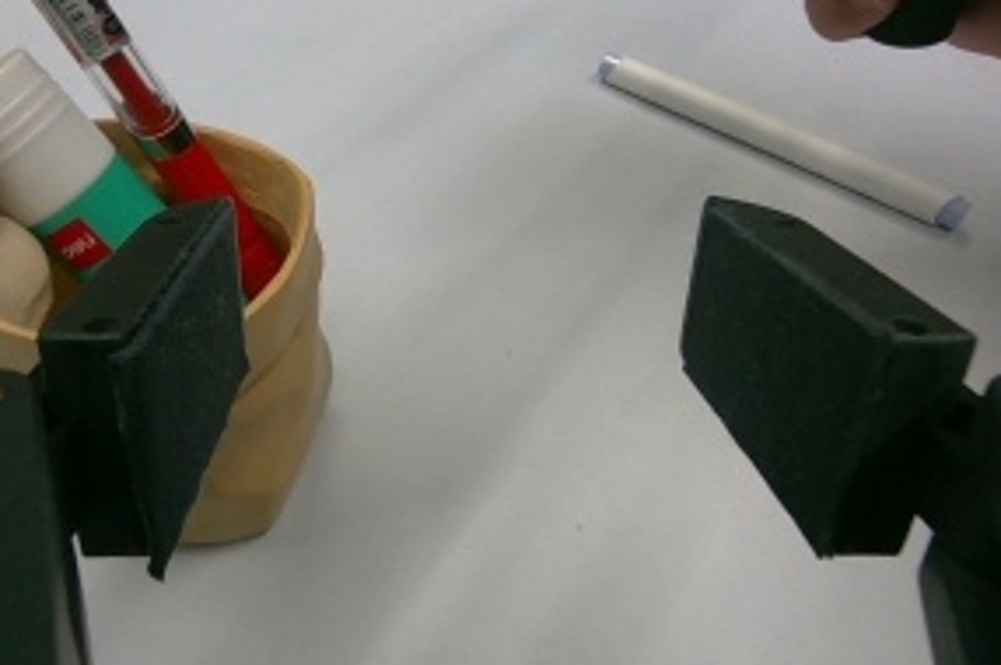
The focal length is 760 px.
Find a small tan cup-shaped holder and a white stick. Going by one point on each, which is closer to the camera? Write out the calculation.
Small tan cup-shaped holder: pixel (250, 477), depth ≈ 16.5 cm
White stick: pixel (890, 187), depth ≈ 26.7 cm
Depths: 16.5 < 26.7
Closer: small tan cup-shaped holder
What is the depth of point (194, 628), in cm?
17.1
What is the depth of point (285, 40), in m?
0.35
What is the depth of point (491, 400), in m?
0.21
